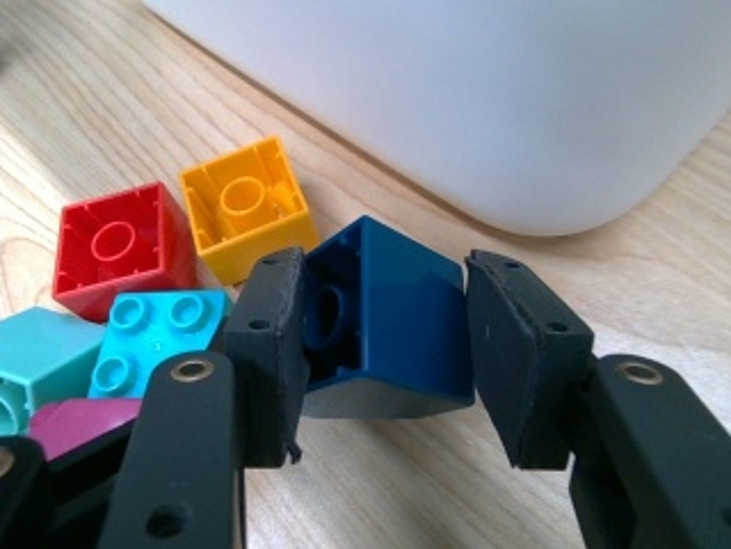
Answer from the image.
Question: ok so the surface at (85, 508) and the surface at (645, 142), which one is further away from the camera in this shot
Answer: The surface at (645, 142)

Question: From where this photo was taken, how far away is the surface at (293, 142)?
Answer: Around 176mm

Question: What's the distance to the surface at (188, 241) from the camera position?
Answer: Around 151mm

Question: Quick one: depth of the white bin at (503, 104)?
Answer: Around 97mm

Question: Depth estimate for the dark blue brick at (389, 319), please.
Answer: Around 94mm

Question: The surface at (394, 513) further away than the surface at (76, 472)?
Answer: Yes

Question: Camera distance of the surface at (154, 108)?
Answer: Around 194mm

